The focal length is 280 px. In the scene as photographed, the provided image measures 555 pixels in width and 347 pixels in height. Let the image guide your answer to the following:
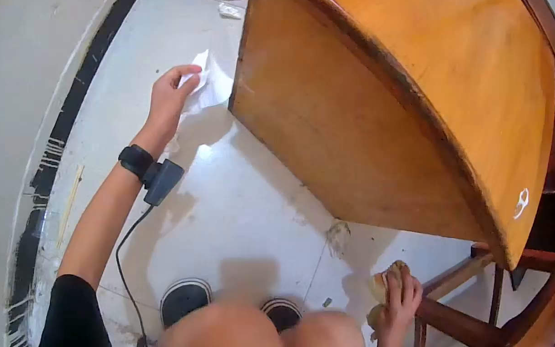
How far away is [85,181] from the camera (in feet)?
1.78

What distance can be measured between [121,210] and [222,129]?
1.138ft

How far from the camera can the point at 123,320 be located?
0.54 m

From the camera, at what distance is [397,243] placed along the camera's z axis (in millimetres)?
710

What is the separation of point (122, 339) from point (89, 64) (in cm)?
69.9

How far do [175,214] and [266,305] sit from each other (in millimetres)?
298

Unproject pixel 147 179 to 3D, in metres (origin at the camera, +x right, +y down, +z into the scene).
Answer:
(-0.182, 0.008, 0.363)

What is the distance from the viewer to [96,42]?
0.51m

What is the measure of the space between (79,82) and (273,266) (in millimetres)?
643

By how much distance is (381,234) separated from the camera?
69.0cm

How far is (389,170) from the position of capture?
319mm

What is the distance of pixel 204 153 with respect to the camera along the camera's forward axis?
2.019 ft

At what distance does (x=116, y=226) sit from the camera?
323mm

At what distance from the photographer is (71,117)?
0.54m

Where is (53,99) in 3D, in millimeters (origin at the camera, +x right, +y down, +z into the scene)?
(-464, -162, 433)

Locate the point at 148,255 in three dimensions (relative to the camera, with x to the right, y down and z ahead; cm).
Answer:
(-28.6, 18.6, 56.1)

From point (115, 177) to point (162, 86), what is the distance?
0.519 ft
